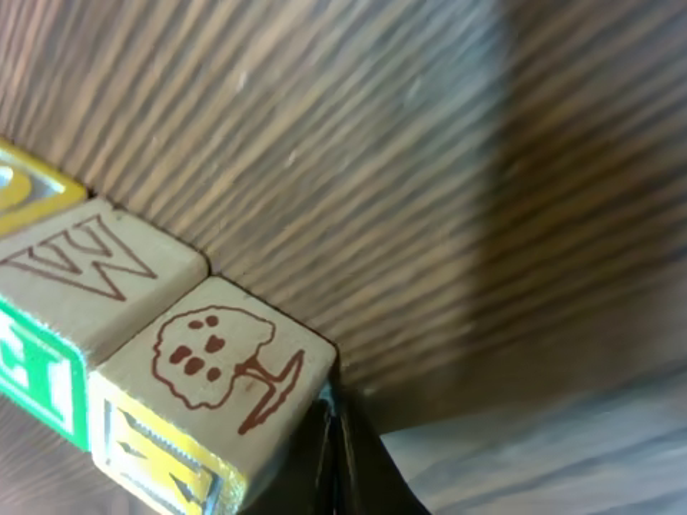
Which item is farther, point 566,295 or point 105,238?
point 105,238

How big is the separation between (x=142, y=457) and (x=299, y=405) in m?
0.028

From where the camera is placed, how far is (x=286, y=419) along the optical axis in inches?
2.96

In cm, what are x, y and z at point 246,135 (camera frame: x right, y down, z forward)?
(-1.6, -2.0, 7.5)

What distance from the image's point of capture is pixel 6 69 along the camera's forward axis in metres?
0.091

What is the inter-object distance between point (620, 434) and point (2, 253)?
0.107 m

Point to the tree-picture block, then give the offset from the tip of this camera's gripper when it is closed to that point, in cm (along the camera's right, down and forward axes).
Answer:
(228, 356), offset (-1.7, -1.7, -1.5)

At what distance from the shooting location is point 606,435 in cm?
7.4

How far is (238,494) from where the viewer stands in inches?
2.73

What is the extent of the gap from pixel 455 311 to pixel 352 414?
0.089 ft

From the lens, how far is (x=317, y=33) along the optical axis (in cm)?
6.3

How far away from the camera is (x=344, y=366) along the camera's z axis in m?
0.091

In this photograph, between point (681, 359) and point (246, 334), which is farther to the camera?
point (246, 334)

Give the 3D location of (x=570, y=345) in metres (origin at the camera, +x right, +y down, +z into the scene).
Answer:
(0.034, 0.013, 0.069)

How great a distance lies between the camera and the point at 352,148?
0.226 ft

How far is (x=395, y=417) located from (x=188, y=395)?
0.133 feet

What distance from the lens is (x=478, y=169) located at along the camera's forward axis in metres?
0.063

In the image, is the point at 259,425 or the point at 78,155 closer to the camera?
the point at 259,425
